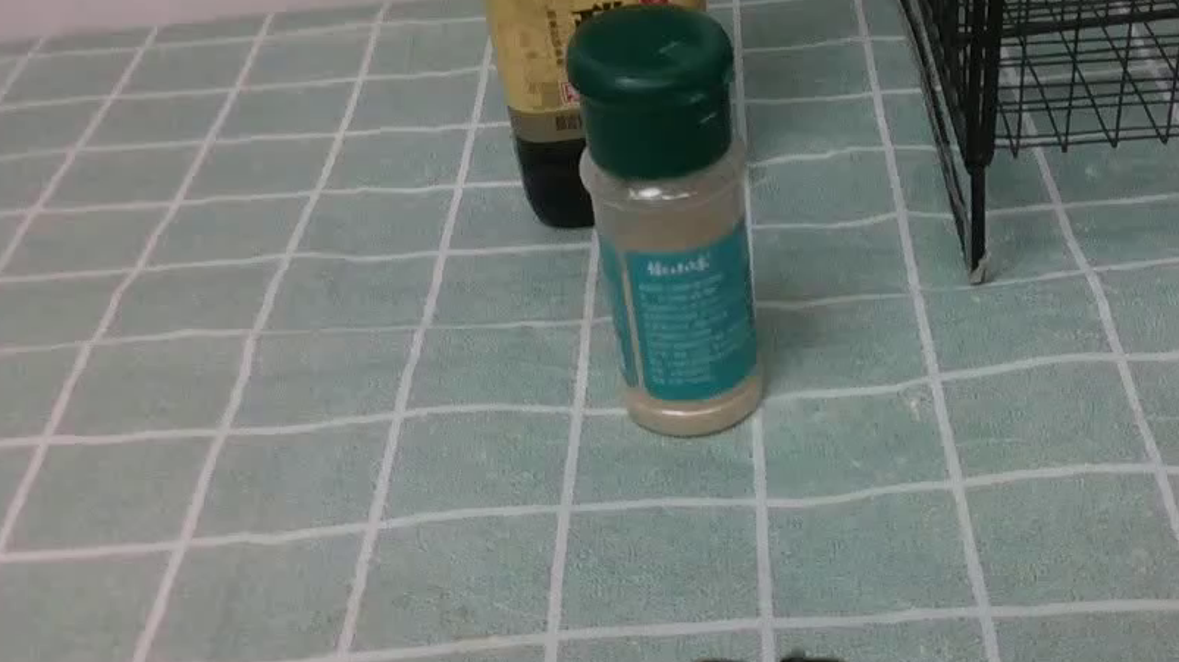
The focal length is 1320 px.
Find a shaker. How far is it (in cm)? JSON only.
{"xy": [673, 220], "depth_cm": 29.9}
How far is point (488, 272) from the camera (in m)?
0.408
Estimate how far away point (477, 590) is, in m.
0.311
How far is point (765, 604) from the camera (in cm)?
30.1
